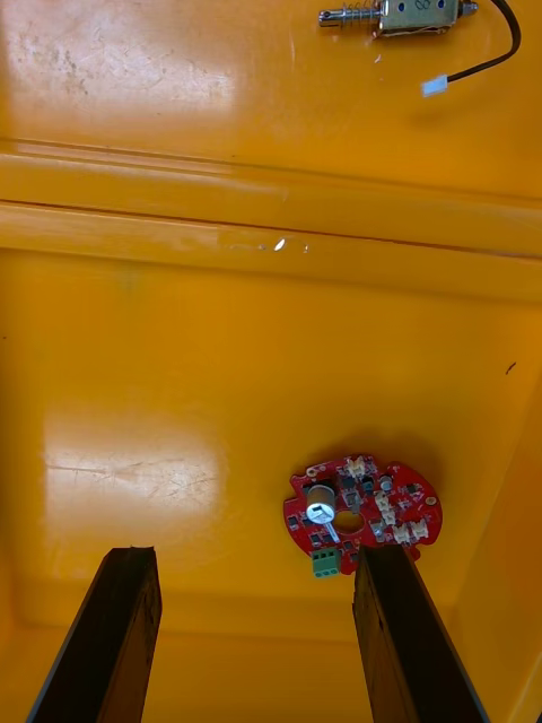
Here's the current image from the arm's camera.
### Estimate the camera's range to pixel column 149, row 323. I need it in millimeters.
228 millimeters.

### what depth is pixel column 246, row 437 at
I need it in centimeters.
25.3 centimeters.

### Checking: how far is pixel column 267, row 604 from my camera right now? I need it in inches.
11.9 inches.

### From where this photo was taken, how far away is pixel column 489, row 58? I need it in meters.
0.187 meters.

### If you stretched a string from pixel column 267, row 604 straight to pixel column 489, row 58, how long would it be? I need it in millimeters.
333 millimeters.

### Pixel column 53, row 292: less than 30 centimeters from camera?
Yes.

